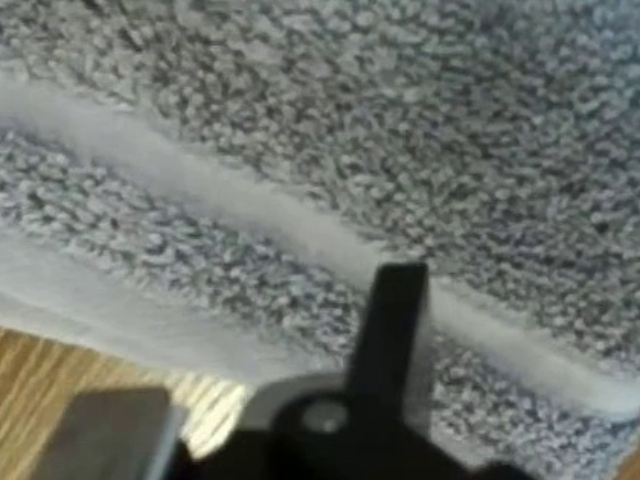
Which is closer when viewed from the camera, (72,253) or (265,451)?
(265,451)

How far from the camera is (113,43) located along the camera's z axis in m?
0.204

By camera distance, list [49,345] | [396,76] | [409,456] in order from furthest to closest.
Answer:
1. [49,345]
2. [396,76]
3. [409,456]

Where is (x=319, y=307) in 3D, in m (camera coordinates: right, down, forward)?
(0.000, 0.013, 0.228)

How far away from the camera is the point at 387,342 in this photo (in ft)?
0.436

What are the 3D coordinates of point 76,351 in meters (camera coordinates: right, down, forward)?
(-0.048, 0.022, 0.244)

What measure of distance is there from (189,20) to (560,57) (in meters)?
0.065

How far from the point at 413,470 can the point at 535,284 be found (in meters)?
0.112

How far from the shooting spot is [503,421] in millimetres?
230

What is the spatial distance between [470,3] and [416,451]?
0.102m

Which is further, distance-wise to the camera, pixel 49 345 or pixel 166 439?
pixel 49 345

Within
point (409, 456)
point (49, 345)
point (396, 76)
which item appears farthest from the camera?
point (49, 345)

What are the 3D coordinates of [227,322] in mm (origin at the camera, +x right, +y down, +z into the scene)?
(-18, 16, 233)

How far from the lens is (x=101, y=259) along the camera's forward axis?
22.8cm

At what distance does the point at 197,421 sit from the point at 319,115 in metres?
0.078

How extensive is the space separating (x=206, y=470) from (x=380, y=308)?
3.2 centimetres

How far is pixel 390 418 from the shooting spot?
0.389 ft

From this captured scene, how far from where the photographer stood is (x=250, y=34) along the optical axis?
20.0cm

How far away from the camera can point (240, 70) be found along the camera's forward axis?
0.671 ft

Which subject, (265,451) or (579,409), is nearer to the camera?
(265,451)

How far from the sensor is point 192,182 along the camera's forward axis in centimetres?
21.8

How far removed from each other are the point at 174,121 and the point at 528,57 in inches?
2.56

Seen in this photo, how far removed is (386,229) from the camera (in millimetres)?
217
